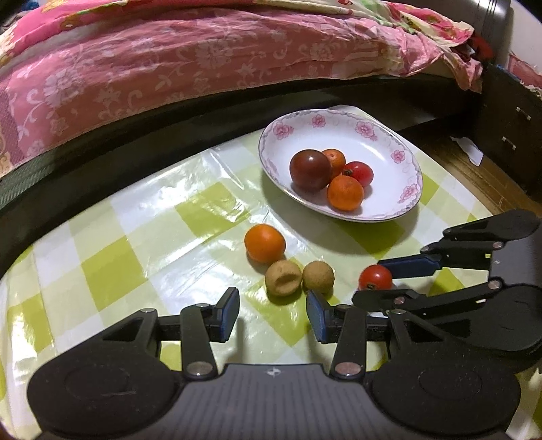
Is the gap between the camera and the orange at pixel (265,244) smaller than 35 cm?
yes
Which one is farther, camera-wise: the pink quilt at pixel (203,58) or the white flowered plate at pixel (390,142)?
the white flowered plate
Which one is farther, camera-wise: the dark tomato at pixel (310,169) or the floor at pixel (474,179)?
the floor
